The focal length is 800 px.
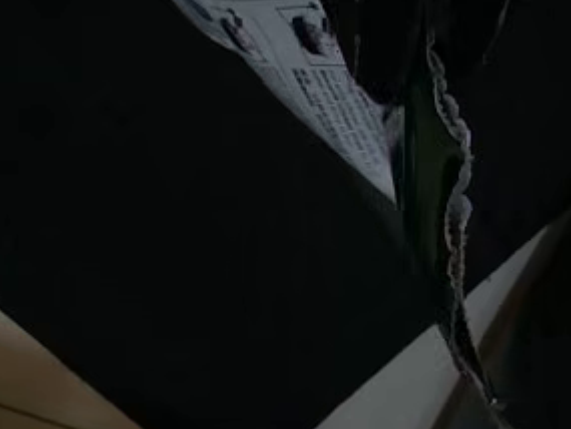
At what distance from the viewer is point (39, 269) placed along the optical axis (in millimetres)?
737

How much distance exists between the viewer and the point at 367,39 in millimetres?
84

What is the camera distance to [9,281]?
0.738m

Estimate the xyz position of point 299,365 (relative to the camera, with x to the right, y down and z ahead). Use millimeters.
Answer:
(15, 151, 803)

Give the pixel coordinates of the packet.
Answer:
(299,41)

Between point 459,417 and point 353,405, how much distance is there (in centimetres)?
11.2

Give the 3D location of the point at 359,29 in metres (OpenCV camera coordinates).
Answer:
(0.008, -0.019, 0.083)

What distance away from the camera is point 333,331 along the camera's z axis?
0.793 meters

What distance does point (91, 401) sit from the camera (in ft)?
2.604

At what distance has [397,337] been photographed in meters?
0.802

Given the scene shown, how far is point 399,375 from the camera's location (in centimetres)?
82.4

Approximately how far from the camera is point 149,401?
0.803 m
